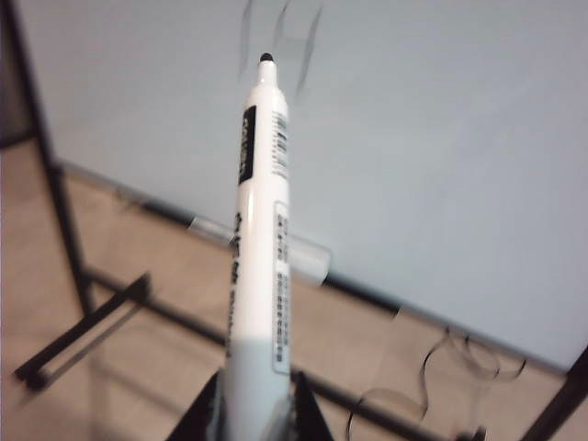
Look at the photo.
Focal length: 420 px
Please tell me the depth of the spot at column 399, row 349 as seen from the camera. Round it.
1.5 m.
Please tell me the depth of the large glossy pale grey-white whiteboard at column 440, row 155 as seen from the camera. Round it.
0.6 m.
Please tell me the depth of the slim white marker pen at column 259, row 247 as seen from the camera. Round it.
0.1 m.
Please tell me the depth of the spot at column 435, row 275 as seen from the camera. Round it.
0.7 m.
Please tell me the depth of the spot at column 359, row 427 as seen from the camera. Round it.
1.3 m.
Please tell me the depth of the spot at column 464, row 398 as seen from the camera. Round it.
1.4 m.
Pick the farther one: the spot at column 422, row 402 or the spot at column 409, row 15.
The spot at column 422, row 402.
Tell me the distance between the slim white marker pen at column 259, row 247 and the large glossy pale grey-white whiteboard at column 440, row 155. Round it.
0.5 m.
